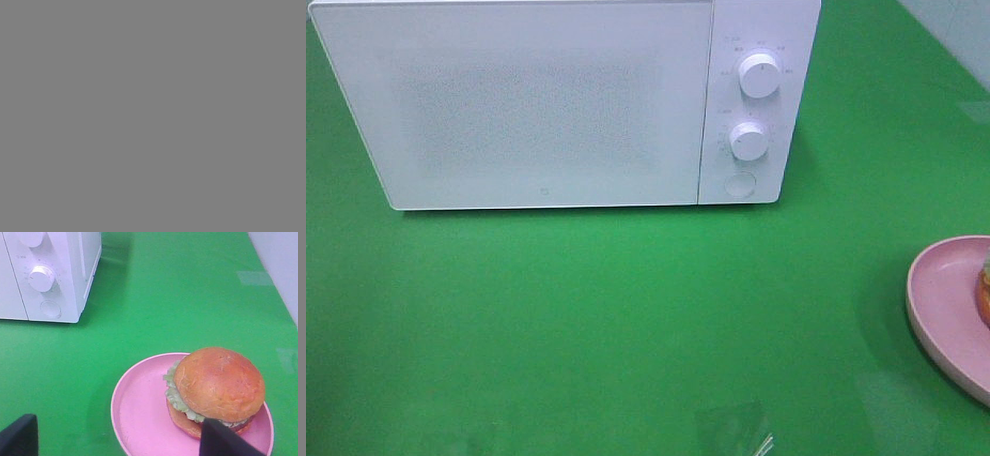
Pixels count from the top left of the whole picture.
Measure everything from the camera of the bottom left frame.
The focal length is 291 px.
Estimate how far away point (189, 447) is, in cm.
37.7
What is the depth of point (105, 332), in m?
0.53
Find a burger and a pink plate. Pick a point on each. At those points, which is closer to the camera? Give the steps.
Burger: at (218, 385), depth ≈ 32.4 cm
Pink plate: at (139, 430), depth ≈ 39.1 cm
Comparison: 32.4 < 39.1
Answer: burger
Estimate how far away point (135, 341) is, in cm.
51.3
